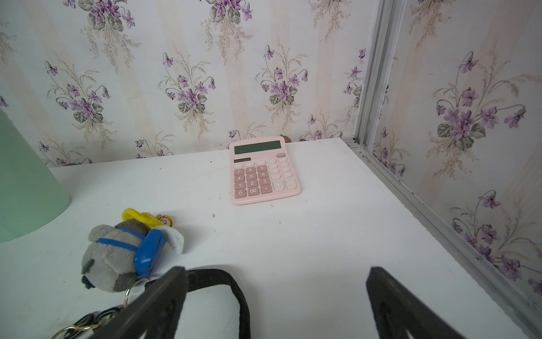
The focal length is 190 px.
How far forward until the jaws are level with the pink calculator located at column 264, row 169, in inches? 9.9 inches
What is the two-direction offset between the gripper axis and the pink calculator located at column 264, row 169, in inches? 0.7 inches to the left, 2.8 inches down
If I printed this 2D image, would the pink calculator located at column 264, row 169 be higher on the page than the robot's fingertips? yes
